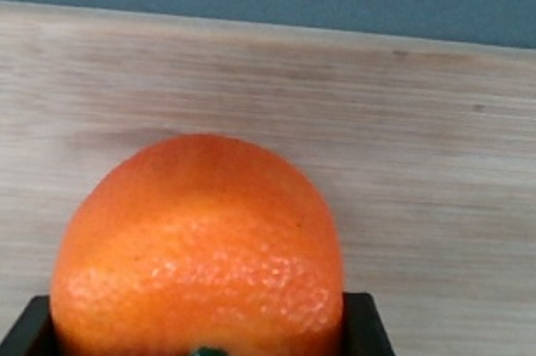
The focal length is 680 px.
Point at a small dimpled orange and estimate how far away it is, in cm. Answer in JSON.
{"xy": [199, 287], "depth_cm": 12.9}
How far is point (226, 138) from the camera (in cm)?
16.9
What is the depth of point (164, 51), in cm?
17.6
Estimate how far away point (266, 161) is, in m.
0.157
